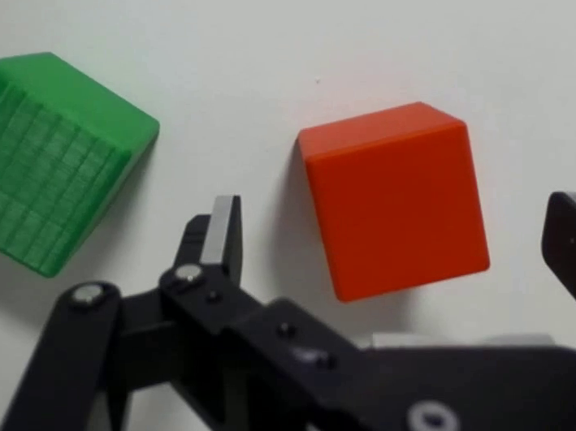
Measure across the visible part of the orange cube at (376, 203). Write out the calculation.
Physical span ≈ 4.9 cm
Edges: (316, 218), (476, 180)
Apparent span = √((476 − 316)² + (218 − 180)²) = 164 px
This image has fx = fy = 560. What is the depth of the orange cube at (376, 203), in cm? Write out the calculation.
Distance = focal length × physical span ÷ apparent span = 560 × 4.9 ÷ 164 = 16.7 cm
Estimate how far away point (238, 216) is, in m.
0.15
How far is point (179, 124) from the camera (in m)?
0.21
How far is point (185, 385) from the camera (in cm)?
11.5
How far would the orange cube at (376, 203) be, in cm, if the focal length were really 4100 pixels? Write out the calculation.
Distance = focal length × physical span ÷ apparent span = 4100 × 4.9 ÷ 164 = 122.5 cm
